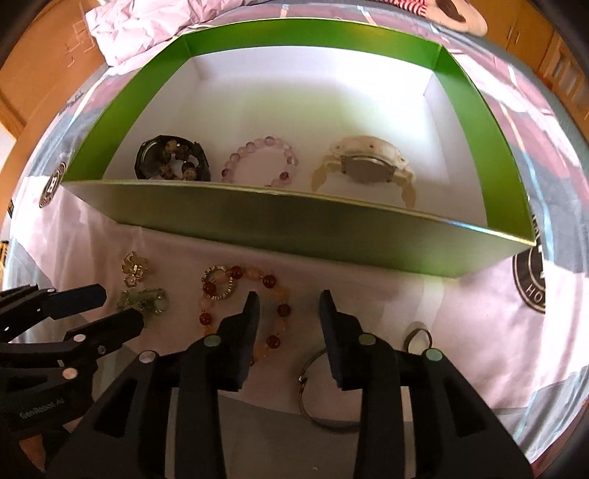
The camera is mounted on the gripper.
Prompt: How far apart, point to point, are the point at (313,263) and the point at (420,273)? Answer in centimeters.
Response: 6.9cm

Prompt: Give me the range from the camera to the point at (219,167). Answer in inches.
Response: 6.4in

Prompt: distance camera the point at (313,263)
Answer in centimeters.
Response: 13.3cm

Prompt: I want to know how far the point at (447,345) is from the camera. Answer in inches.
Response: 4.3in

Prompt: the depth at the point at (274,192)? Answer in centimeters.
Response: 7.0cm

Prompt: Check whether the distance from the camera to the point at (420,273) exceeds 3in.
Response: yes

